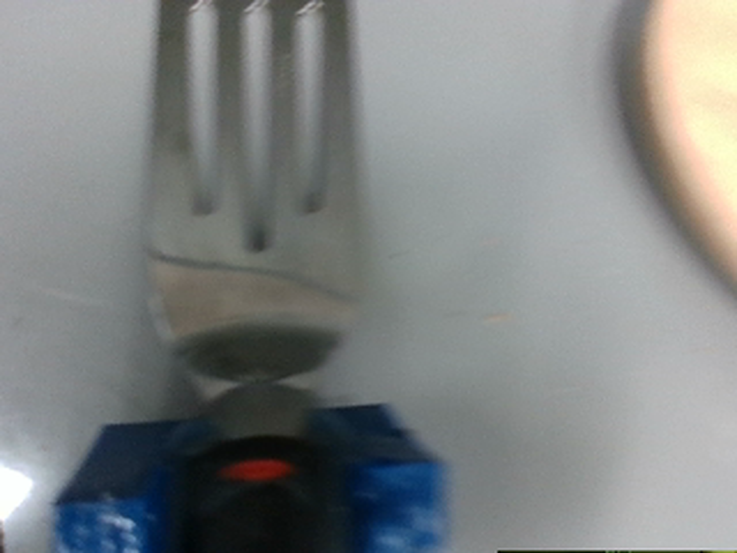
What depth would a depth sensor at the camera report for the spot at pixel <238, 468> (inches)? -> Its depth is about 4.1 in.
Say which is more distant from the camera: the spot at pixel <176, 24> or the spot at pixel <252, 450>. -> It would be the spot at pixel <176, 24>.
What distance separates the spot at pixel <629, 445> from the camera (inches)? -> 6.0 in, roughly.
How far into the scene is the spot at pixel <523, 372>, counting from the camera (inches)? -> About 5.9 in from the camera.
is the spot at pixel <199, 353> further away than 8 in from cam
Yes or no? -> no
